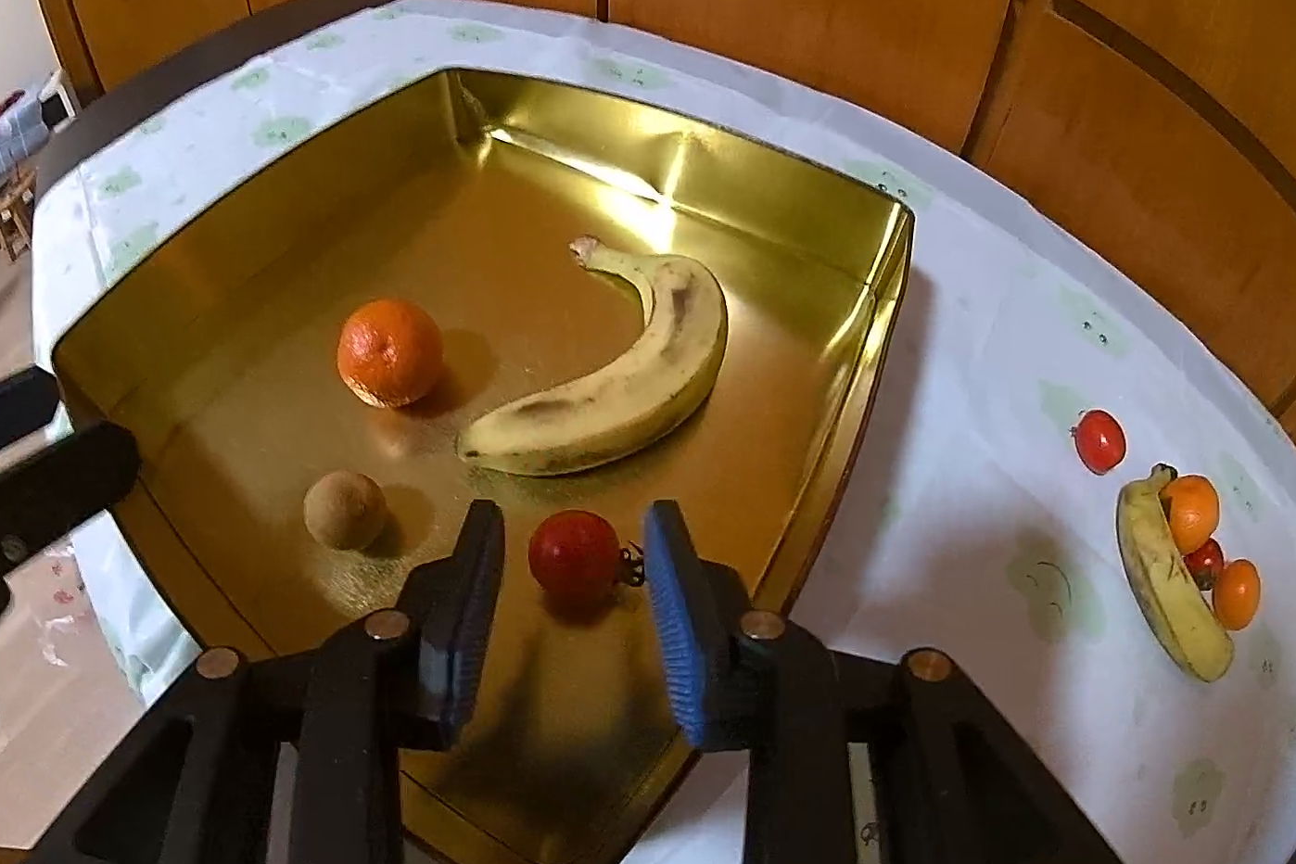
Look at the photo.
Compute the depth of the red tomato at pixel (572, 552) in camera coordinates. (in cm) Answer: 15.1 cm.
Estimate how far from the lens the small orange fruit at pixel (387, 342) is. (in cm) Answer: 18.9 cm.
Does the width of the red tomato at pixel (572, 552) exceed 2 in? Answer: No.
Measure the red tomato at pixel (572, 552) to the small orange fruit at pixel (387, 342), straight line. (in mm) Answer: 95 mm.
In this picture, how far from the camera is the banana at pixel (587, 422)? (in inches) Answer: 7.0 in.
